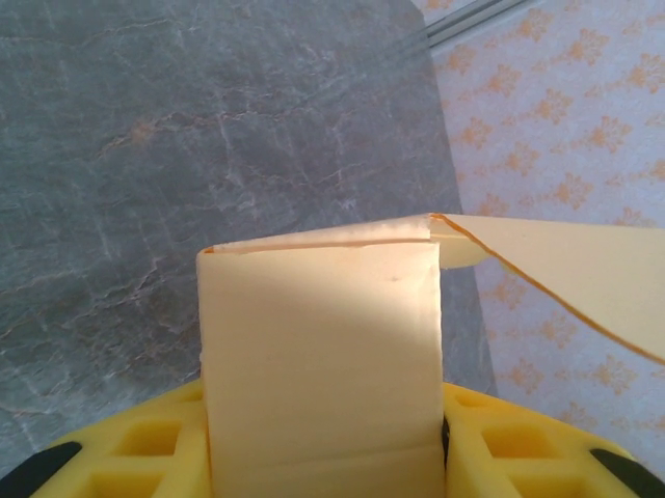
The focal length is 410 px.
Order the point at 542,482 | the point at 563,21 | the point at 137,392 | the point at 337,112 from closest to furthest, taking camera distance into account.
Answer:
the point at 542,482
the point at 137,392
the point at 337,112
the point at 563,21

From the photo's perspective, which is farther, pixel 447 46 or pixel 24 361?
pixel 447 46

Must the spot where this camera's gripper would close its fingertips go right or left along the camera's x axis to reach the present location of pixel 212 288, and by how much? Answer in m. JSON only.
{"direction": "left", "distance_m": 0.019}

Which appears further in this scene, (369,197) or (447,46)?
(447,46)

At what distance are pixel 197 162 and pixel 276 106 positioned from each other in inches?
4.11

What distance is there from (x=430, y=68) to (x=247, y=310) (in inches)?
28.39

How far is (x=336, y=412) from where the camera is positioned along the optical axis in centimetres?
6.6

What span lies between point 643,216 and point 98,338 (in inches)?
26.84

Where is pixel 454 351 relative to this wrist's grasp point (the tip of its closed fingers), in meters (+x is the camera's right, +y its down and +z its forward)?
(0.166, 0.099, 0.443)

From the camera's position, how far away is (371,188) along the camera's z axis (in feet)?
1.42

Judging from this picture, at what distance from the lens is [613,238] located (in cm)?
7.2

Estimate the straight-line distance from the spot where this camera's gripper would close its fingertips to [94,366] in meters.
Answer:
0.14

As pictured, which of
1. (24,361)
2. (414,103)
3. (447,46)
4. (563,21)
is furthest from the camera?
(447,46)

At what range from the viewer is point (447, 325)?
53.2 centimetres

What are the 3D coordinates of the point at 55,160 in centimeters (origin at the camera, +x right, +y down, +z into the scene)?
(-12.6, -4.2, 18.8)

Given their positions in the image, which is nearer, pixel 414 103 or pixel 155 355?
pixel 155 355

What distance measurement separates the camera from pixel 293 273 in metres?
0.06

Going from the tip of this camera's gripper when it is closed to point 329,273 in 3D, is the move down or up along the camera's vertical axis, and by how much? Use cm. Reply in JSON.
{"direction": "up", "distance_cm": 3.1}

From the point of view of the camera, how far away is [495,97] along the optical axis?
703mm

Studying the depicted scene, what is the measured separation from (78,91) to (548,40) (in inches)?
27.86

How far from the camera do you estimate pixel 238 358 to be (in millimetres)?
64

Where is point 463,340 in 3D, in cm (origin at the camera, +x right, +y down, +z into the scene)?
(19.2, 12.8, 57.3)

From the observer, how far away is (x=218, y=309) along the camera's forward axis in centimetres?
6.4

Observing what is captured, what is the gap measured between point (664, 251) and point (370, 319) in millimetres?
53

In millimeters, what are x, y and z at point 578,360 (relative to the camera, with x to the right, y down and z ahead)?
(376, 166, 607)

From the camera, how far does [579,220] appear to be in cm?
62.1

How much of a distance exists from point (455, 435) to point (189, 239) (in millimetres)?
203
